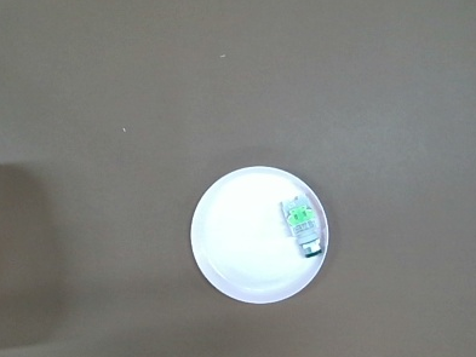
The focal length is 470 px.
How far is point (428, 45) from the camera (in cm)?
62.6
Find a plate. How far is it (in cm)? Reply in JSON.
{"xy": [247, 253], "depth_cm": 64.4}
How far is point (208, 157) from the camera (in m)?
0.641
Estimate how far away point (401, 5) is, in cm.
62.3
